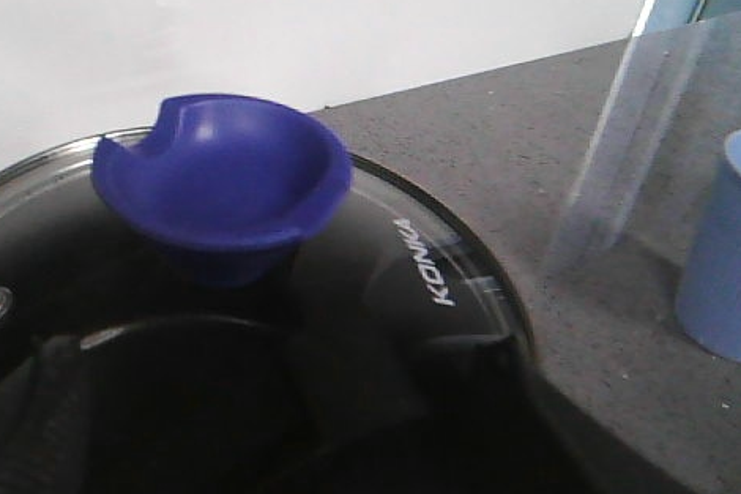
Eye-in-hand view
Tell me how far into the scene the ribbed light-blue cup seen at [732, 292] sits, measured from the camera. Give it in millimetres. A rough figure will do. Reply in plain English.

I'd estimate 389 mm.

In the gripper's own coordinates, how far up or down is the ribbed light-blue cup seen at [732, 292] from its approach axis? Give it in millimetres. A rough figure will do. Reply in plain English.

The gripper should go 120 mm down.

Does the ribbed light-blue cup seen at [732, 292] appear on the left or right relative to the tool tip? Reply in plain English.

That's right.

